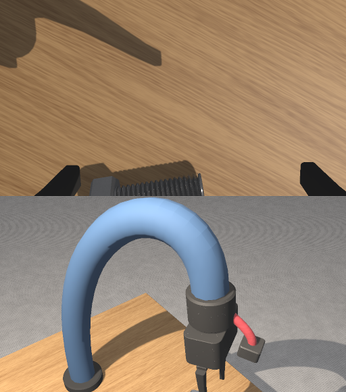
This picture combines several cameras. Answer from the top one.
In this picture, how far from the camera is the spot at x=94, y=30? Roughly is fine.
25 centimetres
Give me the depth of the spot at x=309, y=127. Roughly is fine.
25 centimetres
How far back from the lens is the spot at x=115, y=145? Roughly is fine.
26 centimetres
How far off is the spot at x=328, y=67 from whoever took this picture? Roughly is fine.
24 centimetres
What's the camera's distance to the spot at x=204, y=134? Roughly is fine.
25 centimetres
